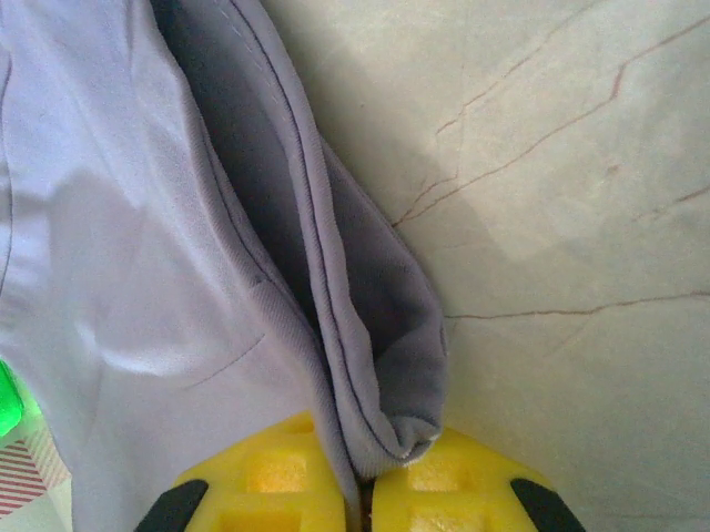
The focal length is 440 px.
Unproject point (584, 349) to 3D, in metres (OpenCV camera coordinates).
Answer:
(0.035, 0.012, 0.064)

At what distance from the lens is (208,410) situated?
0.15 m

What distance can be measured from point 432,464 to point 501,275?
3.3 cm

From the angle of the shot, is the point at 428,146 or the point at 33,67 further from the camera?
the point at 33,67

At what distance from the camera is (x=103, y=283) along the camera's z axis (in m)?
0.17

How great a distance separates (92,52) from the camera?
121 mm

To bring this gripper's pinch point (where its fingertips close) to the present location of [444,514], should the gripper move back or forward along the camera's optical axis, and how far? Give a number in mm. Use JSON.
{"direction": "back", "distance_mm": 35}

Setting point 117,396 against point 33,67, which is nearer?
point 33,67

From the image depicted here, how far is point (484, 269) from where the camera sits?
7.1cm

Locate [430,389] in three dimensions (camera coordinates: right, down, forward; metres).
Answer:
(0.015, 0.022, 0.078)

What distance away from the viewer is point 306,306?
0.09 meters

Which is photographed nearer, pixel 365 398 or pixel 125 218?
pixel 365 398

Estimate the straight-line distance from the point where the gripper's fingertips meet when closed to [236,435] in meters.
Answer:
0.06

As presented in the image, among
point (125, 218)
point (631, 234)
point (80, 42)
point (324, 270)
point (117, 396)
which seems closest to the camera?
point (631, 234)

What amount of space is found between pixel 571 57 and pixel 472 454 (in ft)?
0.19

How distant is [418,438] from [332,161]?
0.170 ft

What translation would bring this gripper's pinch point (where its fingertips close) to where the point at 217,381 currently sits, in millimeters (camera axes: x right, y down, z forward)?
(-42, 0, 41)

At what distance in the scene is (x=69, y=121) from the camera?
0.497 ft

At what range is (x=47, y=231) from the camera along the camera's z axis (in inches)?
8.05

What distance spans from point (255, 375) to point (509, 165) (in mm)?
85

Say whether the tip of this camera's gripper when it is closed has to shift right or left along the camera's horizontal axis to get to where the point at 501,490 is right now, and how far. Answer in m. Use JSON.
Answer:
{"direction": "right", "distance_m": 0.019}

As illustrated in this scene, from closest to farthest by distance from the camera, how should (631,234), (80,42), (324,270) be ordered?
(631,234)
(324,270)
(80,42)

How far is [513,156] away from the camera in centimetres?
6.3

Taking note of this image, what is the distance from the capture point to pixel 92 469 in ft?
0.91

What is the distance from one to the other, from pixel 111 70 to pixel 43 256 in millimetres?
144

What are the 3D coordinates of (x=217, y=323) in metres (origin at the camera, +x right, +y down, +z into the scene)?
(-0.037, 0.015, 0.121)

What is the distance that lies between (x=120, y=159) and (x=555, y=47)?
0.12 metres
